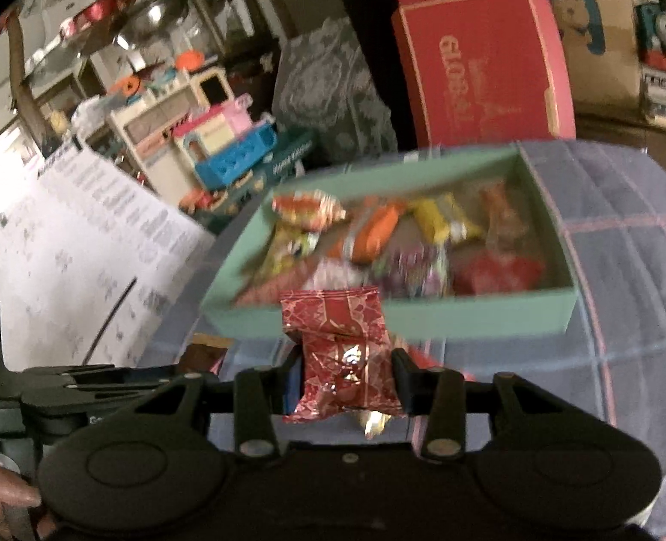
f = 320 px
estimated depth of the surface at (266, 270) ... 16.7 inches
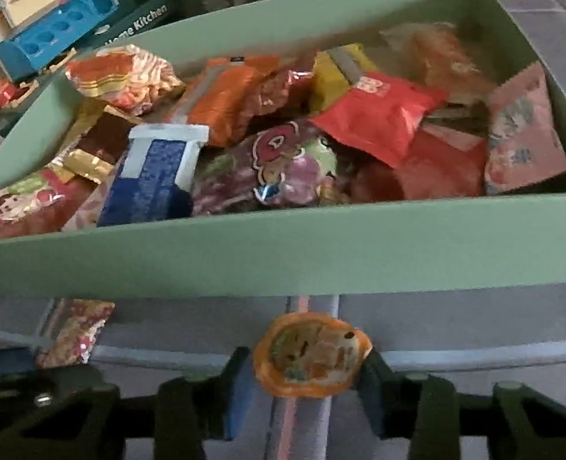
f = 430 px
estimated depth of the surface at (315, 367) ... 5.4 inches
